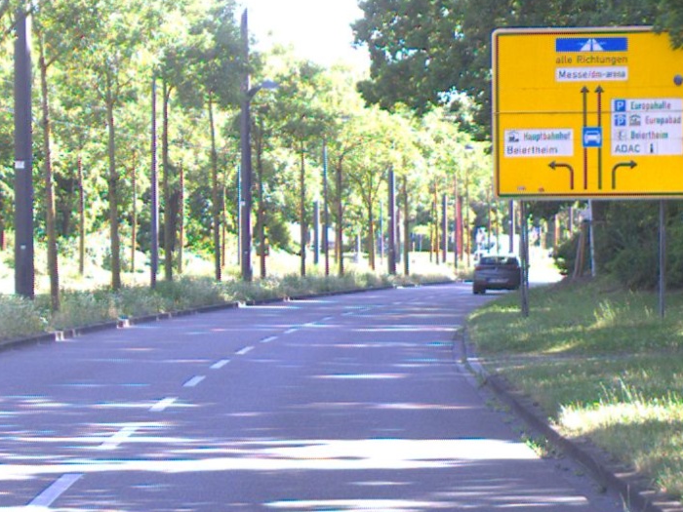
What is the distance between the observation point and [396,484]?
2089 cm

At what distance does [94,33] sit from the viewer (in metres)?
63.8

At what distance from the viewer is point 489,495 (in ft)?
65.7

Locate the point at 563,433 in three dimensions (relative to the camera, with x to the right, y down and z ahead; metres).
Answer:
(1.78, 1.42, 26.89)

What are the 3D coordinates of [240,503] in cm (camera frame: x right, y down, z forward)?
(-59, 143, 1940)

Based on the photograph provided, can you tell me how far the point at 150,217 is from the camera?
238ft

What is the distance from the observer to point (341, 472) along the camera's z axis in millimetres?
22263

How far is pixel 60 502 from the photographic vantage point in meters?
19.4

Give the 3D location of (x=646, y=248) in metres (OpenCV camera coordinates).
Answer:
(6.60, -0.17, 72.80)

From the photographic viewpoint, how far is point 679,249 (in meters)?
68.8

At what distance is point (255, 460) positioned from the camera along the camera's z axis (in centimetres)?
2342

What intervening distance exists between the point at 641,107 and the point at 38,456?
35.7 metres

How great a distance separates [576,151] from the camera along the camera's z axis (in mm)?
58660
